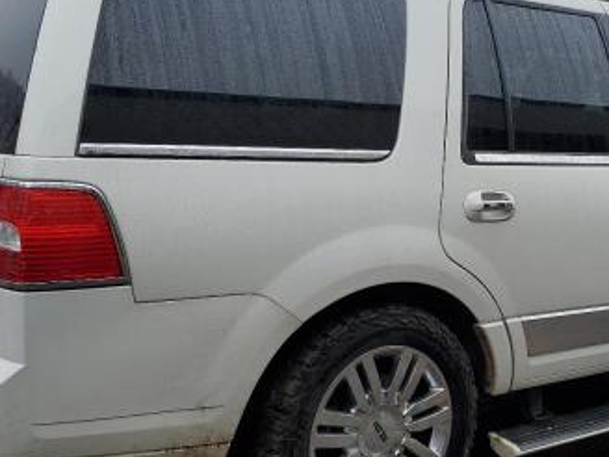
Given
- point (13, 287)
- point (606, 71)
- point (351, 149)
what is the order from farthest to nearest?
point (606, 71)
point (351, 149)
point (13, 287)

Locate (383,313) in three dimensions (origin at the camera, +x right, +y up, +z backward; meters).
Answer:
(0.26, -0.27, -2.97)

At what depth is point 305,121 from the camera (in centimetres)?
284

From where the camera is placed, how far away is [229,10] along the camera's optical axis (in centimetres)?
279

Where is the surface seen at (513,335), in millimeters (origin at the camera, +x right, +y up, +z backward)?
(763, -390, -3289)

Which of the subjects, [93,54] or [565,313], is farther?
[565,313]

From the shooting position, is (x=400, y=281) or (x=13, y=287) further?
(x=400, y=281)

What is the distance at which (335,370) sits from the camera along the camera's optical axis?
2871 mm

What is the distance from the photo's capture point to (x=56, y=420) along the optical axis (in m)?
2.51

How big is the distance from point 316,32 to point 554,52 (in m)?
1.10

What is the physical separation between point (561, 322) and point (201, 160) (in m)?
1.58

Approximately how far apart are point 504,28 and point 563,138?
0.47 m

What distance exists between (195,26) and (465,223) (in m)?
1.10

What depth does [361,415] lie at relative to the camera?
2.96 metres

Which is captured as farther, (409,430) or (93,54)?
(409,430)

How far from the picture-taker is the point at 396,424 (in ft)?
9.95

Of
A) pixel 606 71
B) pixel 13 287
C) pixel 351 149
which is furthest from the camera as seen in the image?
pixel 606 71

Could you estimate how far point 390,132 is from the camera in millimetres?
3002

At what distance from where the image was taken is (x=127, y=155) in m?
2.54

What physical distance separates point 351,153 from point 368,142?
8cm

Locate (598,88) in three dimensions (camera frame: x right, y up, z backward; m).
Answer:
(1.18, 0.56, -3.60)

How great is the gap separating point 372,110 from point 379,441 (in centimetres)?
109

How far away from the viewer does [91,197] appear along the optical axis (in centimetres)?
247
